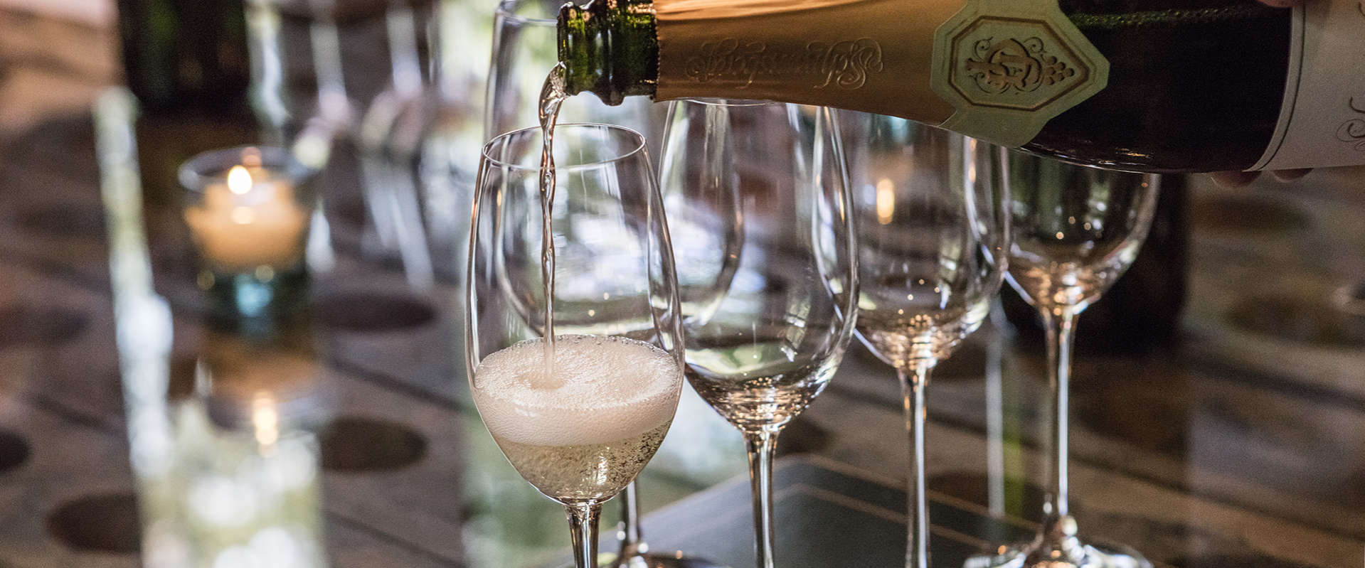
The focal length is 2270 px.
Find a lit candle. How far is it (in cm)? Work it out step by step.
Pixel: (249, 220)
Edge pixels: (185, 216), (307, 224)
Size in pixels = √((307 − 185)² + (224 − 216)²) = 122 px
Real size ≈ 6.3 cm
Depth = focal length × real size / size in pixels = 2270 × 6.3 / 122 = 117.2 cm
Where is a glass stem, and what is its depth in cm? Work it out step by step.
Pixel: (1058, 422)
Edge pixels: (1058, 310), (1058, 542)
Size in pixels = 542 − 310 = 232 px
Real size ≈ 8.2 cm
Depth = focal length × real size / size in pixels = 2270 × 8.2 / 232 = 80.2 cm
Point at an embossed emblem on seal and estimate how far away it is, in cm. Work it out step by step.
Pixel: (1013, 65)
Edge pixels: (952, 57), (1088, 71)
Size in pixels = √((1088 − 952)² + (71 − 57)²) = 137 px
Real size ≈ 4.1 cm
Depth = focal length × real size / size in pixels = 2270 × 4.1 / 137 = 67.9 cm
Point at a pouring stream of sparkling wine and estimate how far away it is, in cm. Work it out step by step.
Pixel: (548, 205)
Edge pixels: (548, 385), (555, 66)
Size in pixels = √((555 − 548)² + (385 − 66)²) = 319 px
Real size ≈ 9.1 cm
Depth = focal length × real size / size in pixels = 2270 × 9.1 / 319 = 64.8 cm
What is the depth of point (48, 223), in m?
1.25
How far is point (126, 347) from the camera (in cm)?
107.1
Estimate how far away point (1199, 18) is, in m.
0.69
